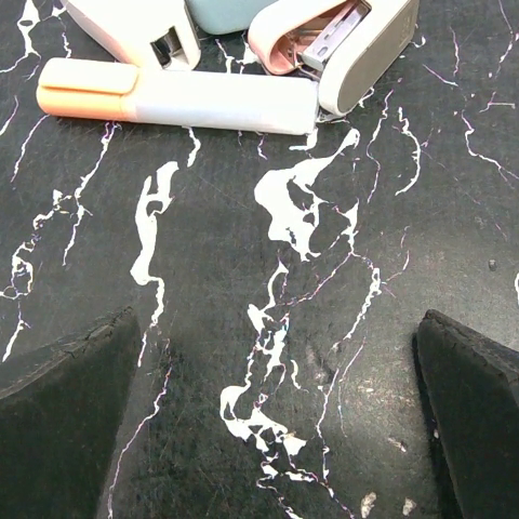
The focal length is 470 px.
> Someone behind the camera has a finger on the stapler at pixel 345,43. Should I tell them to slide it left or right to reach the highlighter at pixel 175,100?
left
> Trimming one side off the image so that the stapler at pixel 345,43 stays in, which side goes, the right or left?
left
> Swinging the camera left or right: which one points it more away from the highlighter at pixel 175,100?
right
